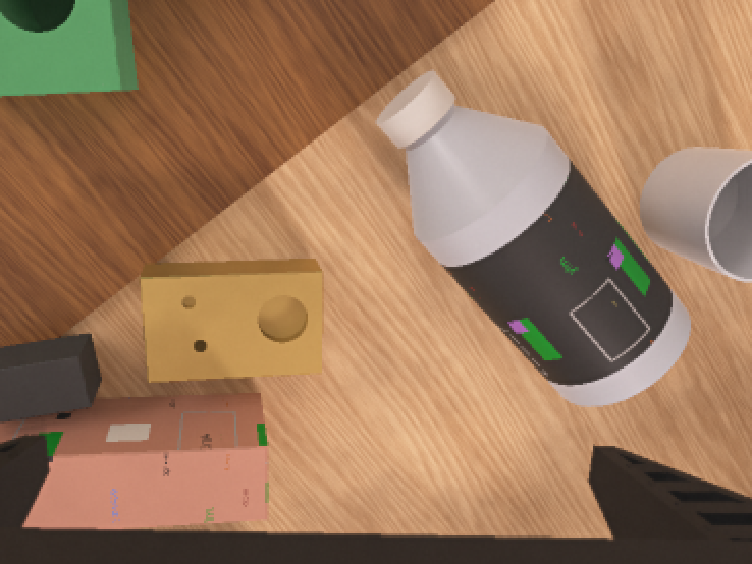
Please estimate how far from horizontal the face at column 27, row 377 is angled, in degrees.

around 2 deg

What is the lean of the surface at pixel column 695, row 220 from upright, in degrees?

around 0 deg

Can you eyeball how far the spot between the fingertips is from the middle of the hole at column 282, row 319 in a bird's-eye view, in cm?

around 3.2 cm

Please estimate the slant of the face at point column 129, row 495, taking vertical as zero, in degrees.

around 90 deg

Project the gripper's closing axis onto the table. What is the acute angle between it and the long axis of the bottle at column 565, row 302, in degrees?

around 46 deg

